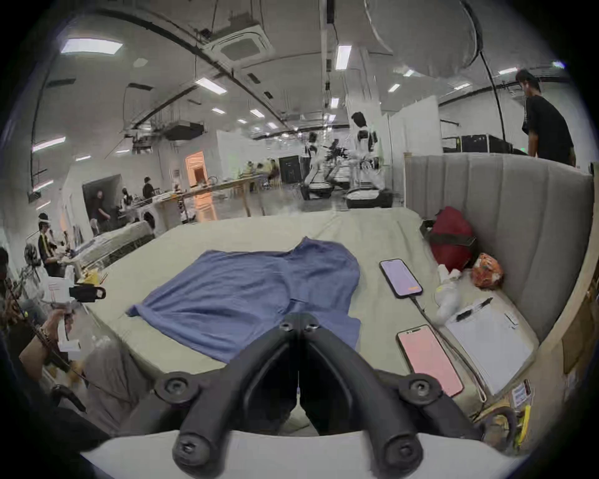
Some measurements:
What depth does the camera see pixel [209, 352] at?

About 0.28 metres.

What depth does the camera see pixel [161, 218] at?

About 2.35 metres.

What depth does the camera see pixel [279, 293] at?

About 0.43 metres.

What depth does the camera see pixel [428, 243] at?

About 0.57 metres.

What depth does the camera see pixel [188, 137] at?

About 5.73 metres.

